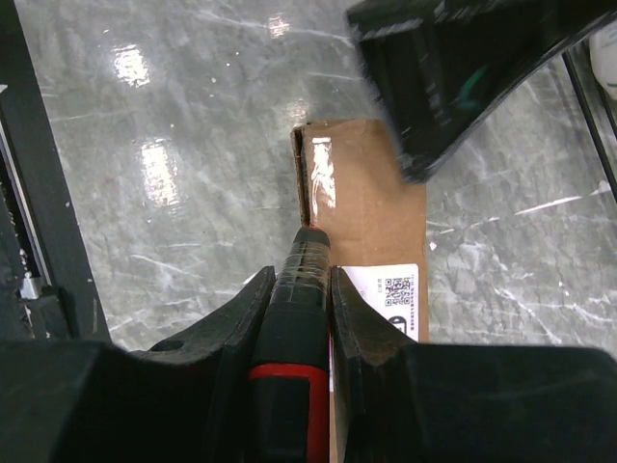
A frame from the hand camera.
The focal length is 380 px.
Out of the spot at pixel (62, 239) and the spot at pixel (227, 372), which one is the farther away? Reply in plain English.
In this photo, of the spot at pixel (62, 239) and the spot at pixel (227, 372), the more distant one is the spot at pixel (62, 239).
Out of the spot at pixel (198, 354) and the spot at pixel (377, 252), which one is the farther away? Reply in plain English.
In this photo, of the spot at pixel (198, 354) and the spot at pixel (377, 252), the more distant one is the spot at pixel (377, 252).
Out of the spot at pixel (573, 319) and the spot at pixel (75, 28), which one is the farther away? Reply in plain English.
In this photo, of the spot at pixel (573, 319) and the spot at pixel (75, 28), the more distant one is the spot at pixel (573, 319).
Tell me the distance from the viewpoint to the spot at pixel (448, 42). (in inches) Reply in plain English.
In this image, the depth of the spot at pixel (448, 42) is roughly 5.1 in.
